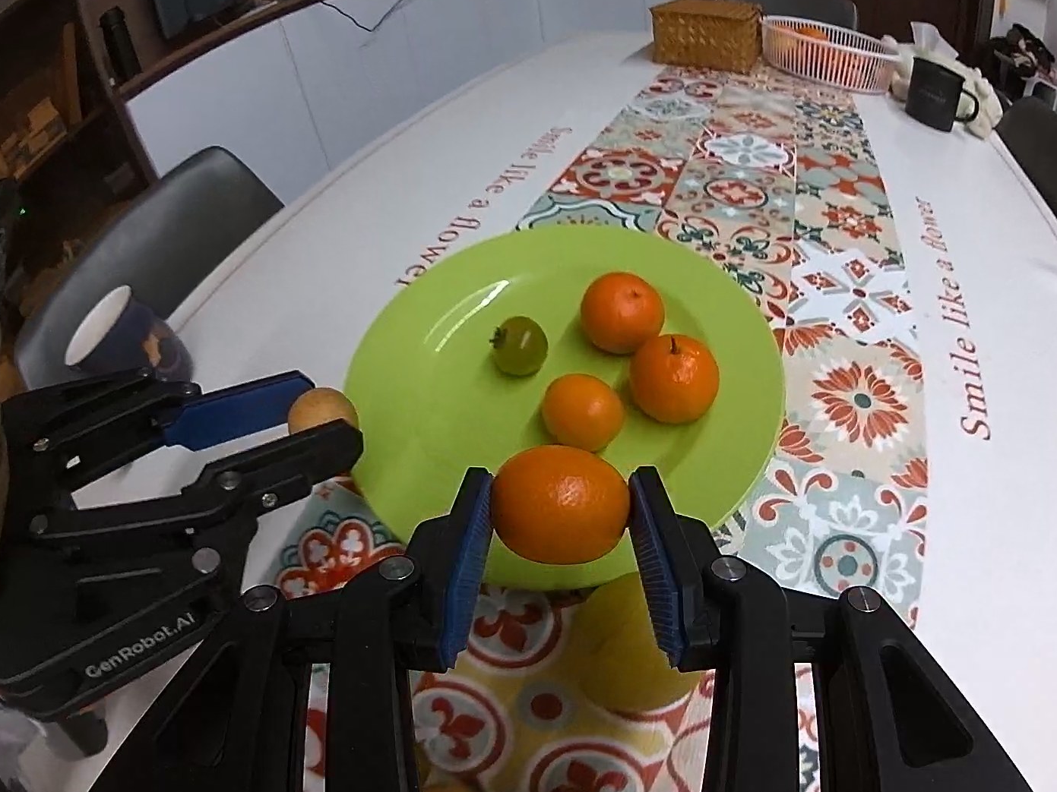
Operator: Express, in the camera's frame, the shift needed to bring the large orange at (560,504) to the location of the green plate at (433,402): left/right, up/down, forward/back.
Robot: Left: 6.5 cm / up: 1.1 cm / forward: 12.7 cm
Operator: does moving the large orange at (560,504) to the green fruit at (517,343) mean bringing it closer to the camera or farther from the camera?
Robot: Farther
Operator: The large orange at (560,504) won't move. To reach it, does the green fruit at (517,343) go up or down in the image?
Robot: Down
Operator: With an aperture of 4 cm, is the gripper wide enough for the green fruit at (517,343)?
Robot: Yes
